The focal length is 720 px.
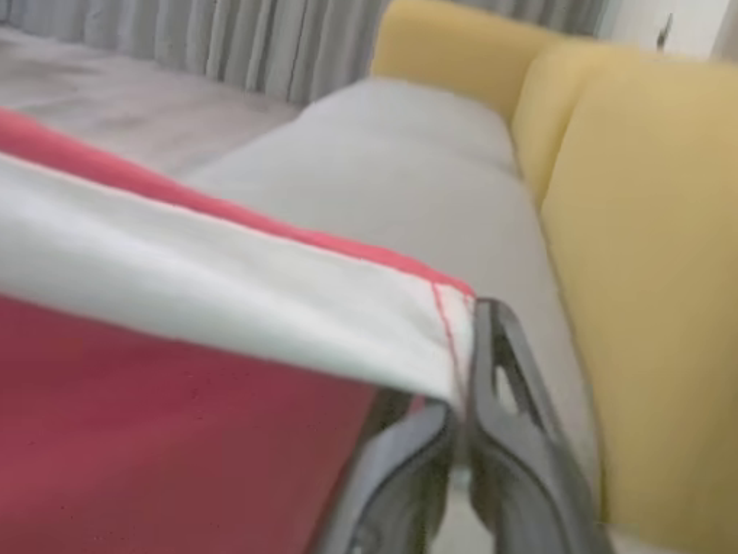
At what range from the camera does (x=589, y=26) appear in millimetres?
3343

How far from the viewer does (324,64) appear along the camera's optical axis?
3.581 metres

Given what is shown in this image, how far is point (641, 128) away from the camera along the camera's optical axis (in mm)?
900

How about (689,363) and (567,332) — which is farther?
(567,332)

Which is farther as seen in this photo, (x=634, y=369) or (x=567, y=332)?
(x=567, y=332)

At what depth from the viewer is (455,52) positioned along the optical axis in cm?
264.0

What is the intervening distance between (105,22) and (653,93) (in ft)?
10.996

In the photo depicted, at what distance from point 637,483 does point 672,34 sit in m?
1.768

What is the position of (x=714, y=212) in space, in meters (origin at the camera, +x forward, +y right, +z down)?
(0.577, 0.293, -0.055)

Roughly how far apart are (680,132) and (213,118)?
7.880ft

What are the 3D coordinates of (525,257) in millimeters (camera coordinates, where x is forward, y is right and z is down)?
(987, 220, -27)

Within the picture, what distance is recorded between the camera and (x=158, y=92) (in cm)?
312.4

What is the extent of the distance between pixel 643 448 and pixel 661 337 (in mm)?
99

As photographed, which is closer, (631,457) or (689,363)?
(689,363)

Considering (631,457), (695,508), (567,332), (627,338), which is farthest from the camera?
(567,332)

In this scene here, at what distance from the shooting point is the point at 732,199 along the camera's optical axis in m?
0.552

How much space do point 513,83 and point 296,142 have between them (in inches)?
63.22

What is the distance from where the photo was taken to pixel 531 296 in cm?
84.8

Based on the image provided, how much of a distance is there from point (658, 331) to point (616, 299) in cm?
13.8

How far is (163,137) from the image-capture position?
2.468m

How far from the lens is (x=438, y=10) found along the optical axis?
2.654 metres

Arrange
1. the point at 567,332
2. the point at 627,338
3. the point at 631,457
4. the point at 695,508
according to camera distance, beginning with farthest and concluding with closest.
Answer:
1. the point at 567,332
2. the point at 627,338
3. the point at 631,457
4. the point at 695,508

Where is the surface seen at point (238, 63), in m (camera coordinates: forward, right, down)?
(3.638, -0.639, -1.064)
